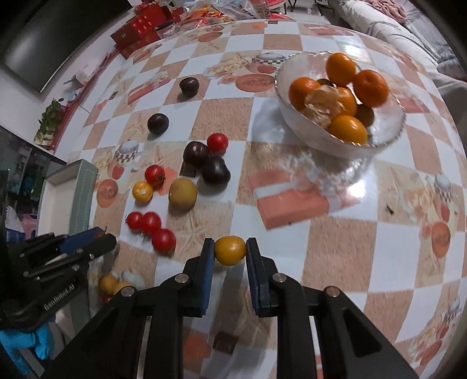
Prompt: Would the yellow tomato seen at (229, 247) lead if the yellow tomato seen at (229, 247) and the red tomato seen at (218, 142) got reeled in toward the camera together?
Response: yes

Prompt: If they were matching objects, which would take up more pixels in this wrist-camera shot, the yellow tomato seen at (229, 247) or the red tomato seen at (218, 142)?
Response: the yellow tomato

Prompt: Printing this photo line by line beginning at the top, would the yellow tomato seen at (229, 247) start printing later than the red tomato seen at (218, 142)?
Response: yes

